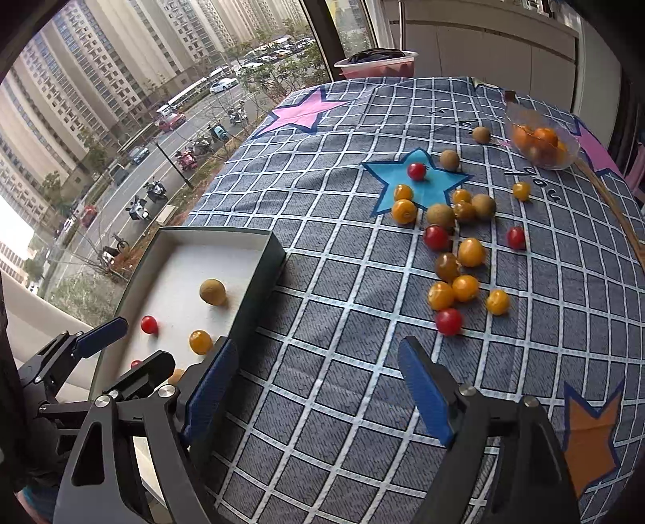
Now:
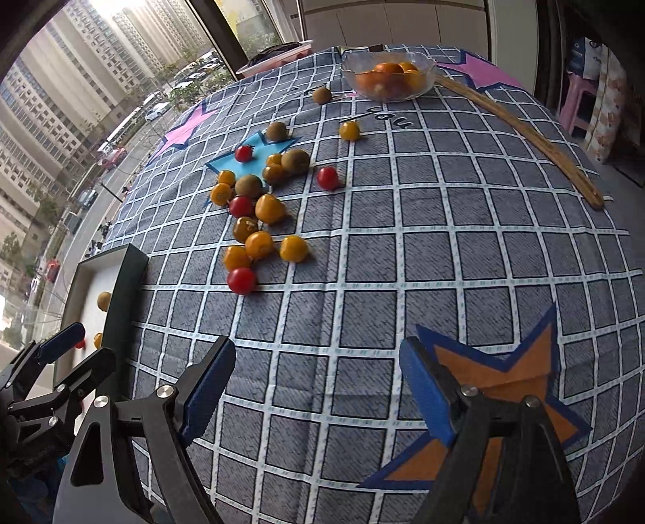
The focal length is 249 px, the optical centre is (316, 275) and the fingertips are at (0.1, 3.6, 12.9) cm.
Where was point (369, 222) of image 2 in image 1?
[544, 291]
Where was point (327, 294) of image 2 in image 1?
[517, 348]
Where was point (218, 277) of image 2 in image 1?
[409, 309]
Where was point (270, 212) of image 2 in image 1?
[479, 258]
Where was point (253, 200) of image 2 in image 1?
[448, 234]
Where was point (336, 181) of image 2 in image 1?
[523, 243]
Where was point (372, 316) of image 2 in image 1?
[542, 371]
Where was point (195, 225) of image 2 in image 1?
[364, 235]
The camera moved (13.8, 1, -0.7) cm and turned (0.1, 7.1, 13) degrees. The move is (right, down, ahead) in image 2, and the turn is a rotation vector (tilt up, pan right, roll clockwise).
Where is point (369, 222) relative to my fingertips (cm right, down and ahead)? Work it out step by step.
Match in image 1: (544, 291)
Lens distortion: too large to triangulate
Estimated depth: about 17.8 cm
Right of the camera: about 3.9 cm
Down from the camera: about -3.9 cm
Offset = (right, down, depth) - fingertips = (3.9, -3.9, 17.8) - (0.1, 3.6, 12.9) = (3.8, -7.5, 4.9) cm
Would closing now pinch that exact spot? no
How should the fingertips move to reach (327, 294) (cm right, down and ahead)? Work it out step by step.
Match in image 1: (517, 348)
Lens distortion: too large to triangulate
Estimated depth: about 16.4 cm
Right of the camera = (x - centre x) * depth / focal length = (327 - 316) * 16.4 / 249 = 0.7 cm
Down from the camera = (y - centre y) * depth / focal length = (294 - 275) * 16.4 / 249 = 1.3 cm
Offset = (right, down, depth) - fingertips = (0.7, 1.3, 16.4) - (0.1, 3.6, 12.9) = (0.6, -2.3, 3.5) cm
Would closing now pinch that exact spot? no
